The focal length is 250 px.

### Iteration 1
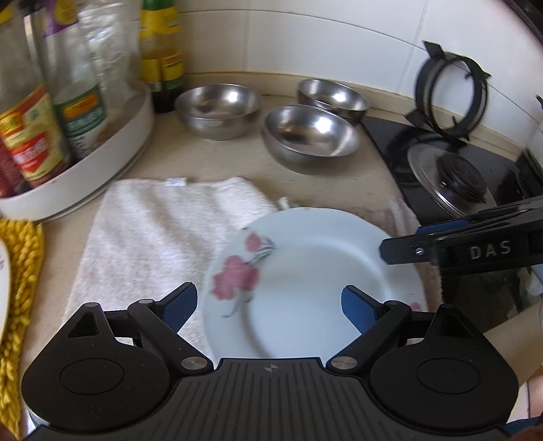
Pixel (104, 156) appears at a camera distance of 8.8 inches.

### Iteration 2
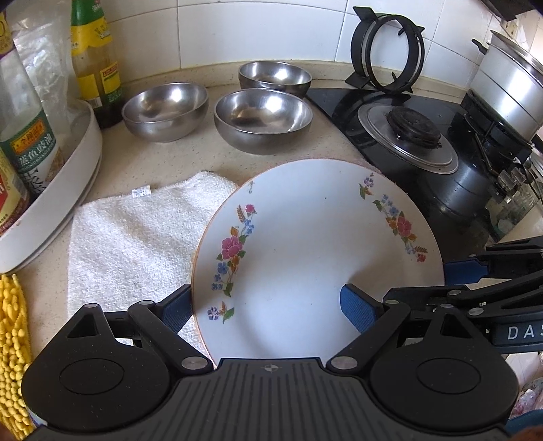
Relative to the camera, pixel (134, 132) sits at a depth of 10.2 inches.

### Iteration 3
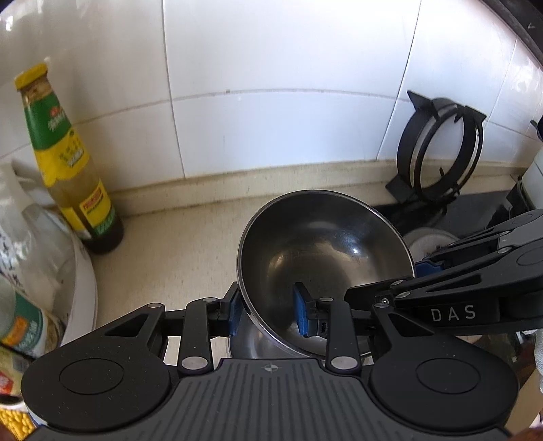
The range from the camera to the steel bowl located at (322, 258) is 6.8 inches.
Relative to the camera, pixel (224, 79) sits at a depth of 10.1 inches.
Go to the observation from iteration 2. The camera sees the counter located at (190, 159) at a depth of 11.2 inches.
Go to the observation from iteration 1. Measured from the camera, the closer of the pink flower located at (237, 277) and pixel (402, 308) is pixel (402, 308).
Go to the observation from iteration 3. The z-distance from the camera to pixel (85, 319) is 8.3 inches.
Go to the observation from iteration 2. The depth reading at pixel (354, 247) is 6.2 inches.
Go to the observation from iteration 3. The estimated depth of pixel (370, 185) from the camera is 17.0 inches.
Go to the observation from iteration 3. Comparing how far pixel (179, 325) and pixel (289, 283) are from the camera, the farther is pixel (289, 283).
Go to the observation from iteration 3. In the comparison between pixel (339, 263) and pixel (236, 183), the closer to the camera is pixel (339, 263).
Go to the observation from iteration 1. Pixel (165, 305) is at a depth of 4.0 inches.
